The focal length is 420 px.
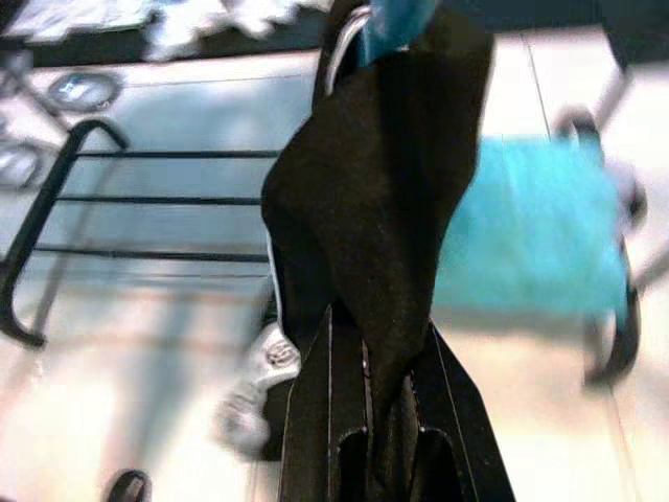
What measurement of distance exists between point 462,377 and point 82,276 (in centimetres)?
90.0

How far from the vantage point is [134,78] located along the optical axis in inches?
38.77

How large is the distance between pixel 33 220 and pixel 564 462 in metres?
0.974

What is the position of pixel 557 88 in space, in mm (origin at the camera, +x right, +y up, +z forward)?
(436, 308, 824)

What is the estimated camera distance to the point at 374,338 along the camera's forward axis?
7.4cm

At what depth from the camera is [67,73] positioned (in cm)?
100.7

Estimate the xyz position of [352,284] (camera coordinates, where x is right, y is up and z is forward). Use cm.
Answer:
(0.3, -0.8, 8.1)

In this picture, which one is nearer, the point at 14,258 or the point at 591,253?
the point at 591,253

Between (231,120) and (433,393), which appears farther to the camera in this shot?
(231,120)

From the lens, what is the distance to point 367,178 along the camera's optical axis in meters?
0.092

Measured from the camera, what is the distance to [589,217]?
545 millimetres

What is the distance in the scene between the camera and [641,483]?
56.0cm

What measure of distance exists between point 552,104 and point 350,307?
0.893 m

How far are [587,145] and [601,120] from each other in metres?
0.271

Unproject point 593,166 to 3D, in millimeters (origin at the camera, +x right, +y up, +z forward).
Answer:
(343, 105, 560)

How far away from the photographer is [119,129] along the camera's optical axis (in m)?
0.929

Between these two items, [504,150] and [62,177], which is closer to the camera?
[504,150]

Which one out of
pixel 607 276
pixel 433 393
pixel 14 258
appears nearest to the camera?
pixel 433 393

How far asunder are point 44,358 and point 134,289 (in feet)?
0.633

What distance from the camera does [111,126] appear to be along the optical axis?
90.6 cm

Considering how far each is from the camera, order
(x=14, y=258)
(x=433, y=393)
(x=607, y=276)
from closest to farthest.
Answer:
(x=433, y=393) < (x=607, y=276) < (x=14, y=258)

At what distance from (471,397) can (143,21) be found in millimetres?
1210

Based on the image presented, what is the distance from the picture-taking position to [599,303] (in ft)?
1.816
